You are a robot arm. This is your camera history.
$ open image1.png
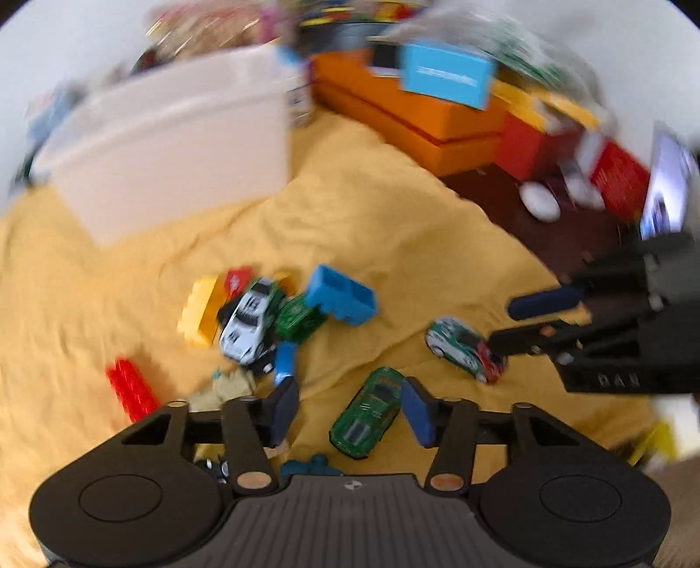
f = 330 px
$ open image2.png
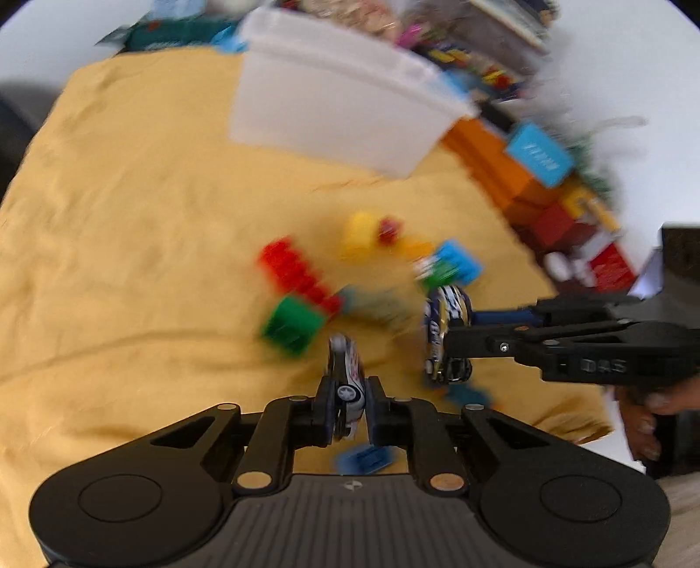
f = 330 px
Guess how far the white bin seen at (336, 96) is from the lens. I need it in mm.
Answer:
283mm
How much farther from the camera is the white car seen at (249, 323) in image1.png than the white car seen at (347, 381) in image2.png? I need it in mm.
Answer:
65mm
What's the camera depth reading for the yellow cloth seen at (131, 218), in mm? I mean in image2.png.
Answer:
207mm
